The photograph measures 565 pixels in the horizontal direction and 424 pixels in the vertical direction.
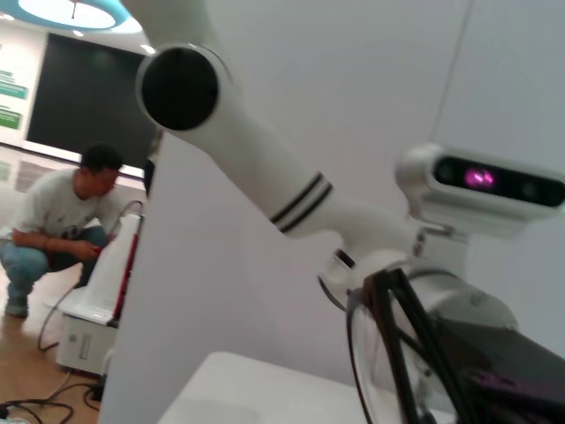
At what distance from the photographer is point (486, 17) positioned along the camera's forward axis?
678 mm

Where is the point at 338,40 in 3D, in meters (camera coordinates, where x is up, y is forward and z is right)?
(0.224, 0.696, 0.065)

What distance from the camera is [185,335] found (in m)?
0.729

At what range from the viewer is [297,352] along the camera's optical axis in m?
0.712

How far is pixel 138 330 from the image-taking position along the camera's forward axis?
0.735 meters

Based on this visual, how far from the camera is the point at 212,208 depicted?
2.348 ft

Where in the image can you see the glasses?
[391, 352]

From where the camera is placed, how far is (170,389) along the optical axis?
28.88 inches

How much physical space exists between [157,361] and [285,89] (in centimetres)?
40.6

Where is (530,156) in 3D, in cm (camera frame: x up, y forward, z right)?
(7.1, 67.7, 30.3)

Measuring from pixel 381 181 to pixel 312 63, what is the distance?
0.179 m

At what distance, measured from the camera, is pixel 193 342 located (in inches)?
28.65

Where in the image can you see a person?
(61, 211)

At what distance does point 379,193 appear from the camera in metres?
0.692

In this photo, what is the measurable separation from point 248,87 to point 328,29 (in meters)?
0.128

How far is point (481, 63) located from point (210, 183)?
0.379 m
